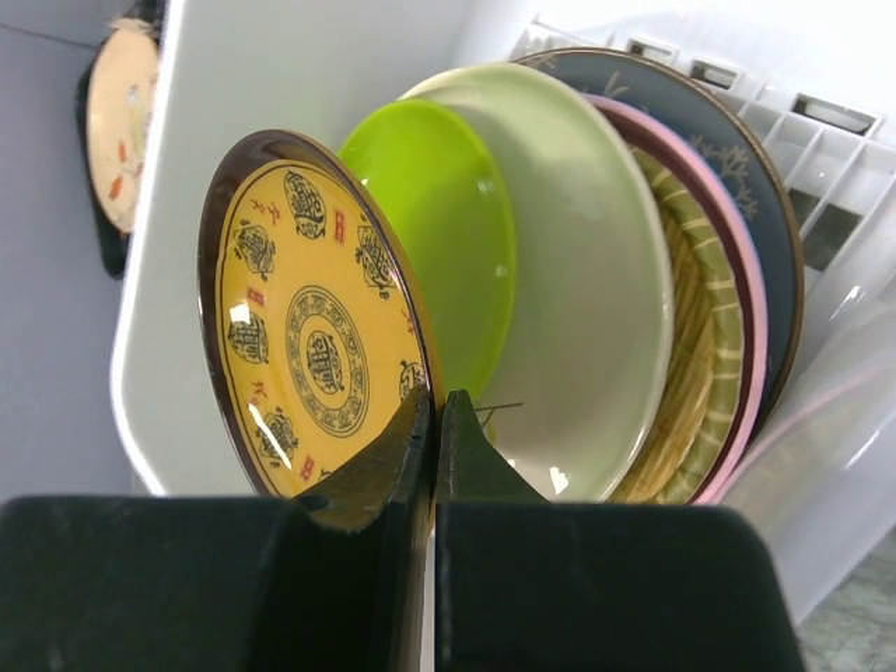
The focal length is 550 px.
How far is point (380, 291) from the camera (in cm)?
16.3
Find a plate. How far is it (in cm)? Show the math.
Pixel: (567, 405)
Edge pixels: (512, 65), (609, 491)
Span in the image = √((609 - 512)² + (491 - 65)²) = 437 px
Actual span ≈ 16.5 cm
Depth = focal length × actual span / span in the image = 550 × 16.5 / 437 = 20.8 cm
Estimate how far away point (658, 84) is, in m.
0.213
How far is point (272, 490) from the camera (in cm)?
22.8
